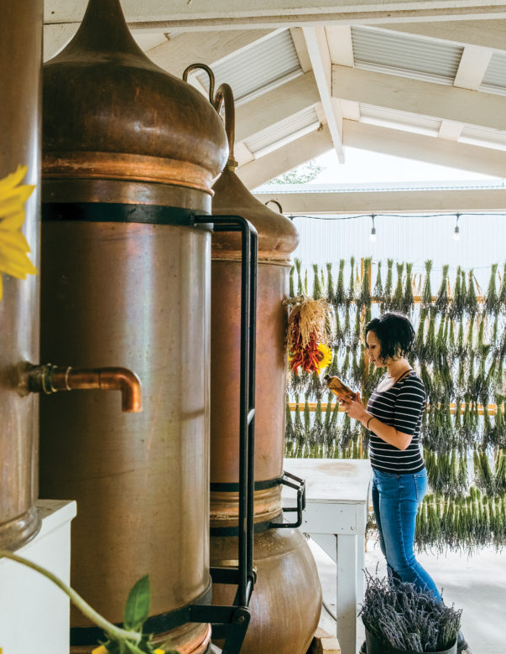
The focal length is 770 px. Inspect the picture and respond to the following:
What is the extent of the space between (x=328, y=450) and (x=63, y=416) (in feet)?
13.8

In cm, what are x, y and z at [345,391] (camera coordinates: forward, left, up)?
(345, -42, -29)

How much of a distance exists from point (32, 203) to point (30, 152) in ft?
0.19

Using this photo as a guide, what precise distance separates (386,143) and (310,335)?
3905 mm

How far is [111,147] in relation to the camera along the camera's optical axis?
3.81 ft

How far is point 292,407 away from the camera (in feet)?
17.8

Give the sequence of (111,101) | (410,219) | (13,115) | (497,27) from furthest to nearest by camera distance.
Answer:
1. (410,219)
2. (497,27)
3. (111,101)
4. (13,115)

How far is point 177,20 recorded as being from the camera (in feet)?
8.63

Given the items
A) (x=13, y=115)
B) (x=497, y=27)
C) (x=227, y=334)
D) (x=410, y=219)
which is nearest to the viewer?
(x=13, y=115)

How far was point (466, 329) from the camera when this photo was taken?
5.17 meters

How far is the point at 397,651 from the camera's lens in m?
2.95

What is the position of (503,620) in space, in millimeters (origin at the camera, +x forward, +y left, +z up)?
(4124, -1373, -1605)

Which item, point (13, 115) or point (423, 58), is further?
point (423, 58)

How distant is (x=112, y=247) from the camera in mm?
1160

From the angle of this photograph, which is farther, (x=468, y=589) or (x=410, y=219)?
(x=410, y=219)

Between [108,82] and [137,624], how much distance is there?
0.97 metres

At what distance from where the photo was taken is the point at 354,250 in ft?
21.2

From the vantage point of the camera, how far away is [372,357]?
347 centimetres

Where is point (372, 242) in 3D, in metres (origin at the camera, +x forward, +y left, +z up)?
(5.73, -0.89, 0.63)

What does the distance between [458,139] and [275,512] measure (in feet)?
12.9

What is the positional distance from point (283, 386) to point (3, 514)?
5.12 ft

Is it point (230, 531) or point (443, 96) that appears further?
point (443, 96)

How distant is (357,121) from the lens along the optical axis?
576 centimetres
